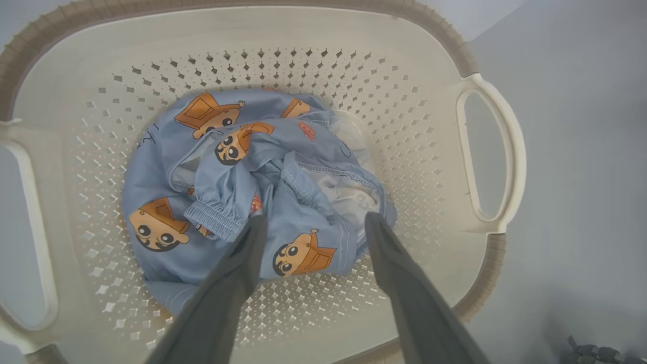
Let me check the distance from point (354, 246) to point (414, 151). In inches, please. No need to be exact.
The distance is about 4 inches.
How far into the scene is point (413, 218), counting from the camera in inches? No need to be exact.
Somewhere near 10 inches.
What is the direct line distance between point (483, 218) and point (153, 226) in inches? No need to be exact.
Roughly 10 inches.
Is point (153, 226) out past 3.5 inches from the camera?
yes
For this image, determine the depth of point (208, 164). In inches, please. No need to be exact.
Roughly 7 inches.
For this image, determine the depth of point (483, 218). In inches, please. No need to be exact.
Looks like 7 inches.
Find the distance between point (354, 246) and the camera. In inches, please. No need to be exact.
9 inches from the camera.
